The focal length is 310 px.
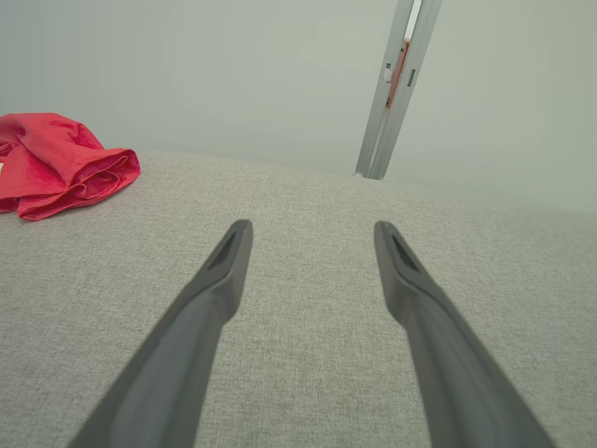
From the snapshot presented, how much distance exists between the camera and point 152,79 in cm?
66.1

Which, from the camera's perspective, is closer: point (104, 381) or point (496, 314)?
point (104, 381)

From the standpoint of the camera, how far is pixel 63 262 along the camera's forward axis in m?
0.241

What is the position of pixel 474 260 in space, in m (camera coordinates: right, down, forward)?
(0.180, 0.037, 0.307)

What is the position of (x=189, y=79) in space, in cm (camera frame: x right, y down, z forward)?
(-24.0, -32.1, 65.9)

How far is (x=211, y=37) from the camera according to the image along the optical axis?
611 millimetres

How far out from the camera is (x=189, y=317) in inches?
2.66

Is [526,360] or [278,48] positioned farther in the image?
[278,48]

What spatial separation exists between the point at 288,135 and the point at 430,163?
14.14 inches

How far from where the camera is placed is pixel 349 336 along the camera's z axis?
0.718 feet

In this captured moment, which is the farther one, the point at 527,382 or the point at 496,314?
the point at 496,314

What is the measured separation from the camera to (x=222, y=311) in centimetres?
7.8

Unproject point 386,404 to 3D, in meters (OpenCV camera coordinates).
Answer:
(0.054, 0.110, 0.186)

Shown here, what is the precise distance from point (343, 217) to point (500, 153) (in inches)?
24.05

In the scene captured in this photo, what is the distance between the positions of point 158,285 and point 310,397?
137 mm

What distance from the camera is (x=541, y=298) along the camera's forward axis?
0.902 ft

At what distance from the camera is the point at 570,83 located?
0.625 metres

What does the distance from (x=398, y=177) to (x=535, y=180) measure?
14.16 inches

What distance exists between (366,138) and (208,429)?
0.679 m

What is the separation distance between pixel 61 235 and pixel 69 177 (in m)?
0.062

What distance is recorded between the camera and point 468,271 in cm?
29.1

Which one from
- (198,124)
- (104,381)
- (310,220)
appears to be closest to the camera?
(104,381)

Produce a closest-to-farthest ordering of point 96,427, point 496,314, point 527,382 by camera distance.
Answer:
1. point 96,427
2. point 527,382
3. point 496,314
